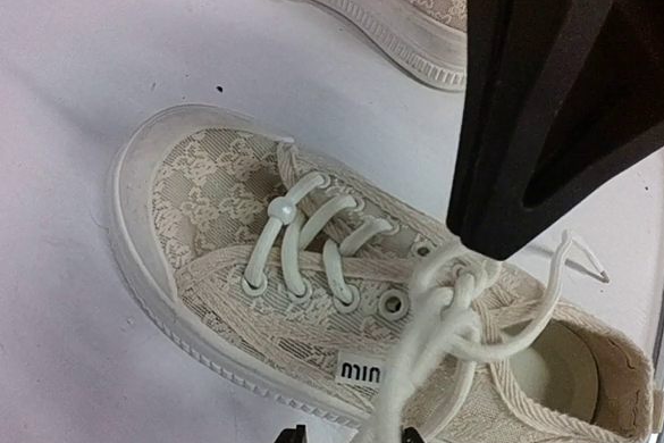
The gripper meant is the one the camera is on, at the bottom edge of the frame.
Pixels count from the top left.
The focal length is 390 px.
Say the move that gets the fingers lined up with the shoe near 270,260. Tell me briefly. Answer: Translate 1.1 inches to the left and 1.1 inches up.
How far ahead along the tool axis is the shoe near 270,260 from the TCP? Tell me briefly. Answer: Approx. 1.9 inches.
